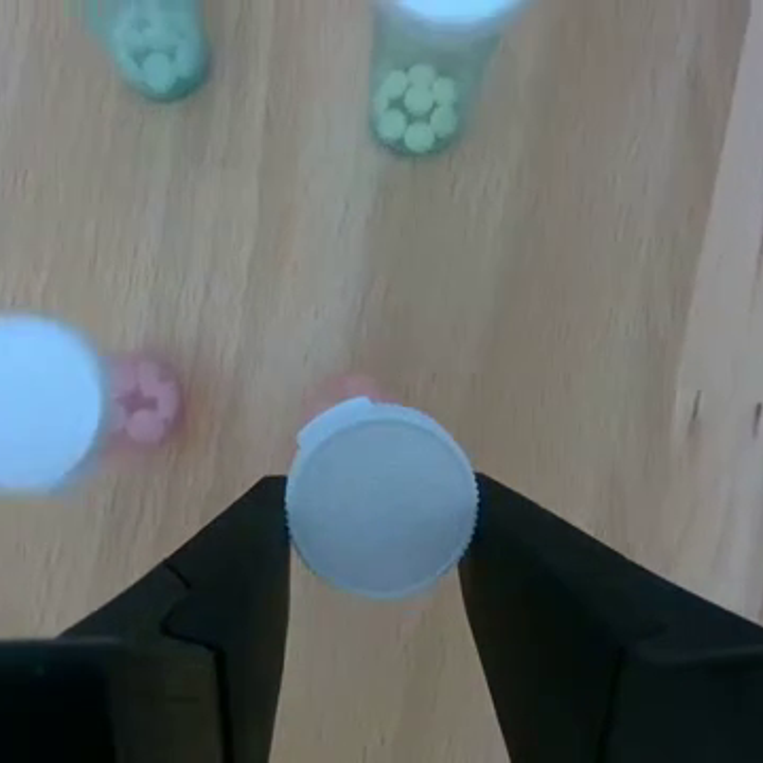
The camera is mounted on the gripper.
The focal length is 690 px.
d(the white cap at (x=382, y=497), the bottle at (x=138, y=41)) = 116 mm
true width of the white cap at (x=382, y=497) = 25 mm
farther one between the white cap at (x=382, y=497) and the bottle at (x=138, y=41) = the bottle
